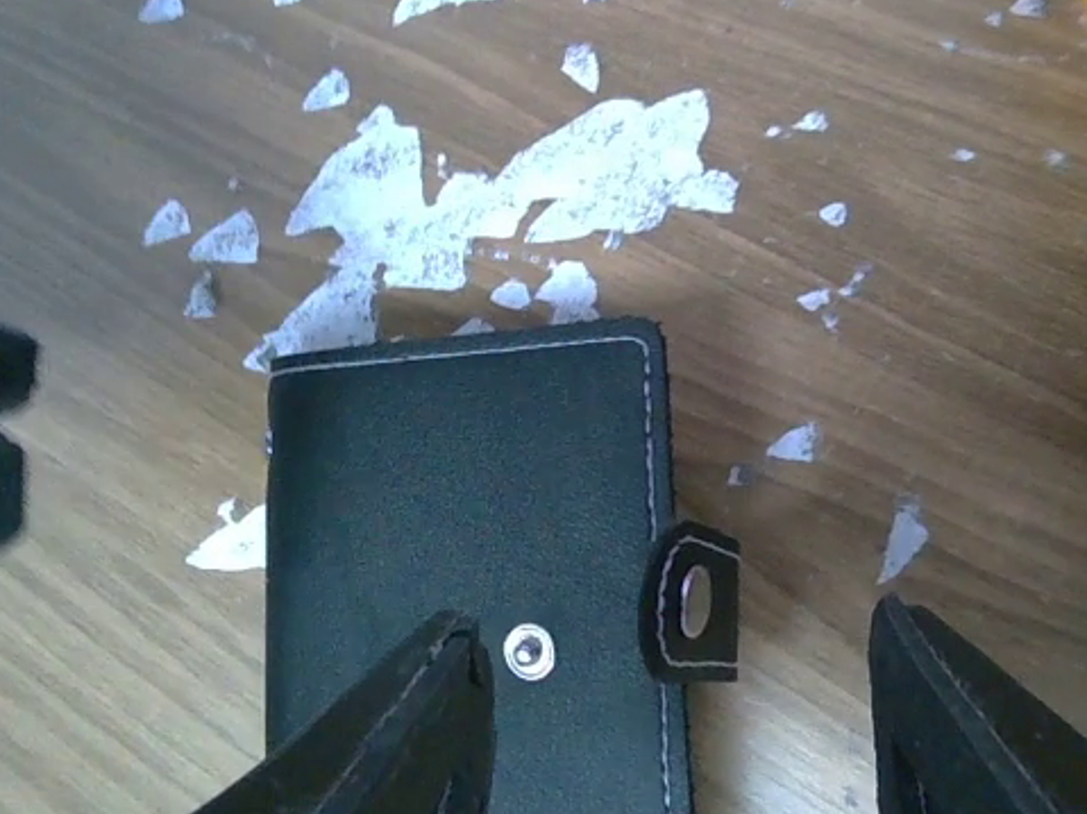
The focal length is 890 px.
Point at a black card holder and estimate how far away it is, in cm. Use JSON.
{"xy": [479, 477], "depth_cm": 14.6}
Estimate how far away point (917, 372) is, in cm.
15.4
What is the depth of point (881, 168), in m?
0.160
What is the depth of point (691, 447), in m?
0.161
